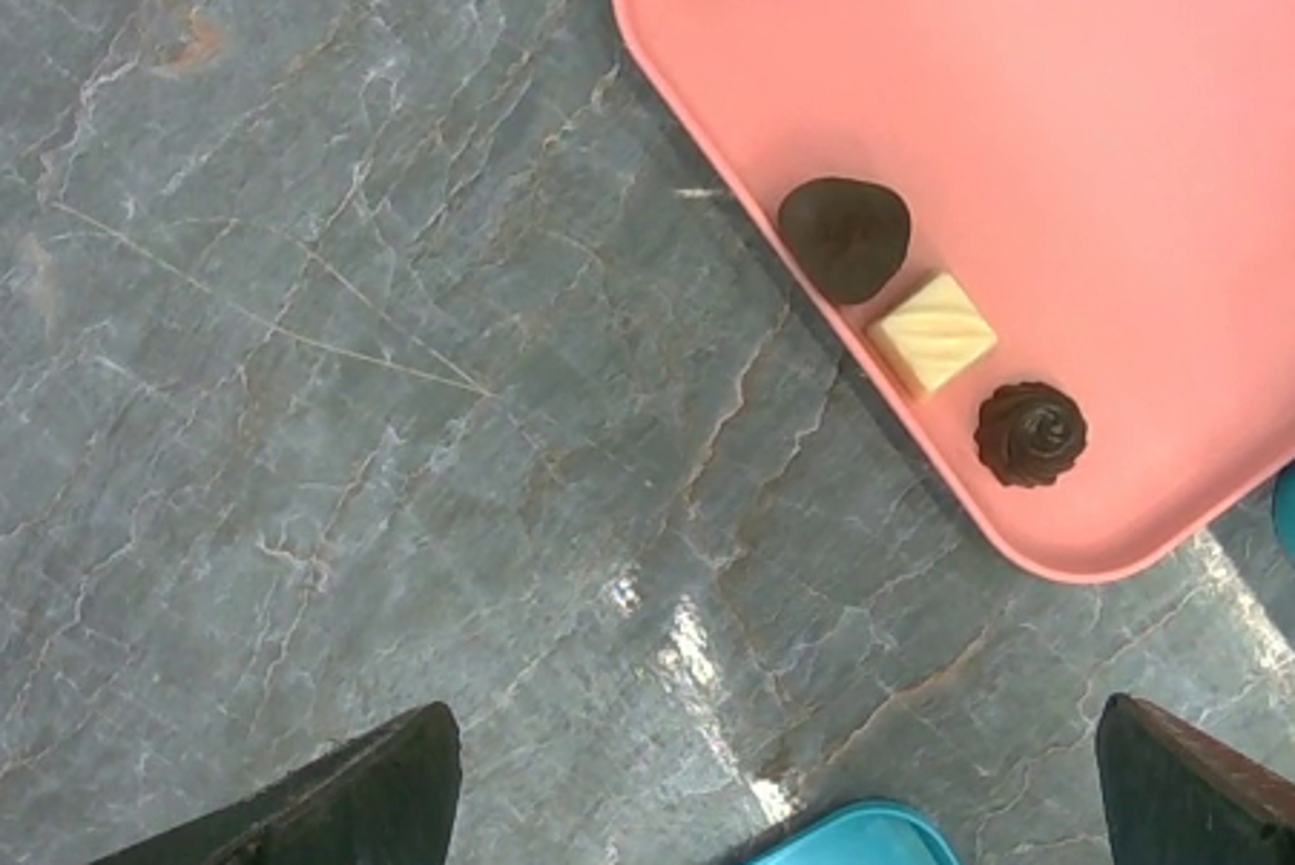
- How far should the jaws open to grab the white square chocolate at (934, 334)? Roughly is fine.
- 3 centimetres
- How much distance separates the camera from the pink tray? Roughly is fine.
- 30 centimetres
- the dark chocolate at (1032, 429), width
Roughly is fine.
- 3 centimetres
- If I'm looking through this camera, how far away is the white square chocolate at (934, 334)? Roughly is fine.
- 29 centimetres
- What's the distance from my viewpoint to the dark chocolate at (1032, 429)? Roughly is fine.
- 30 centimetres
